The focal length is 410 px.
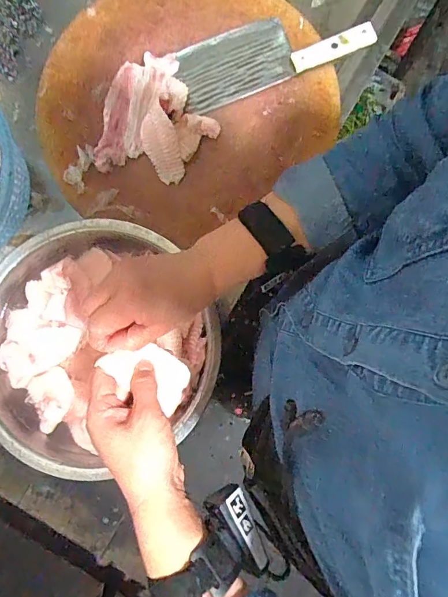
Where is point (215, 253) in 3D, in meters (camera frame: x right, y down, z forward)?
(-0.008, -0.040, 0.362)

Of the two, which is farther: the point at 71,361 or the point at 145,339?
the point at 71,361

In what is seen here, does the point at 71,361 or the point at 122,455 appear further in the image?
the point at 71,361

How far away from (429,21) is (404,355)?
59.59 inches

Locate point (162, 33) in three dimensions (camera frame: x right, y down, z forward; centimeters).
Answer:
(-9.1, -39.1, 60.7)

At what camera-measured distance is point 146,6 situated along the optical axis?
0.608m

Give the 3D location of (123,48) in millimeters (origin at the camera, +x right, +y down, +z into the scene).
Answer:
(-146, -362, 596)

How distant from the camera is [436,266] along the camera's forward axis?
0.182 meters

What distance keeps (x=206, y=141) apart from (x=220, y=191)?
0.242 ft

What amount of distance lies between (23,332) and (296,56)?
0.512 metres

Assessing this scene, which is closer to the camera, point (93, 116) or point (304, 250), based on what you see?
point (304, 250)

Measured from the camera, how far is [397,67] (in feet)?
4.675

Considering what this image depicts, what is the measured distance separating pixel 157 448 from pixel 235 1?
0.610 m

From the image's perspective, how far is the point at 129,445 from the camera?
0.324m

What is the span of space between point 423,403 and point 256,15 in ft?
2.055

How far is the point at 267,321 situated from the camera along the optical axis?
418 mm

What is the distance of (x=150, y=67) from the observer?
0.569m

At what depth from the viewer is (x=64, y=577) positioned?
3.348 ft

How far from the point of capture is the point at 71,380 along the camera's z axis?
500 mm

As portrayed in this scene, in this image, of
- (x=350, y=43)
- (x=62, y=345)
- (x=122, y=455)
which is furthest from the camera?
(x=350, y=43)

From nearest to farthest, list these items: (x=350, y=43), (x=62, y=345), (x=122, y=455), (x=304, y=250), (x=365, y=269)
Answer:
(x=365, y=269), (x=122, y=455), (x=304, y=250), (x=62, y=345), (x=350, y=43)

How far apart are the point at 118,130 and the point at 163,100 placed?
0.074 m

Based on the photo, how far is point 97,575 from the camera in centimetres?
109.2
